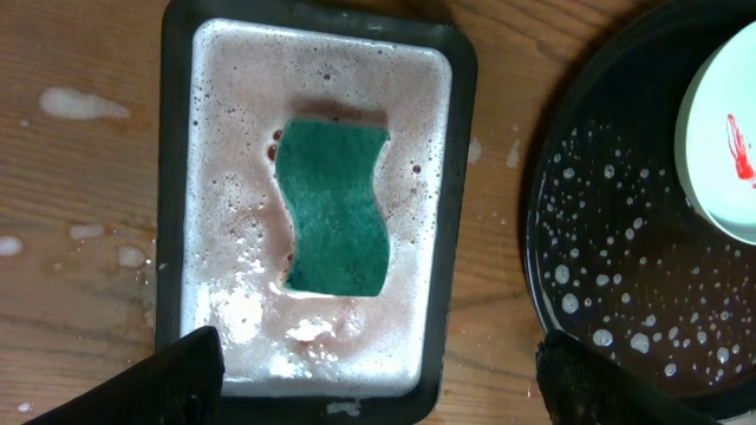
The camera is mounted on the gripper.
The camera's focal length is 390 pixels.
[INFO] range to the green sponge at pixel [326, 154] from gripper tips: 17.0 centimetres
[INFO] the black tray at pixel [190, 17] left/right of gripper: left
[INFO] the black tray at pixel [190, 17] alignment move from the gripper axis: left by 11.6 centimetres, up by 7.8 centimetres
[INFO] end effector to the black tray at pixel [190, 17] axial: 18.8 centimetres
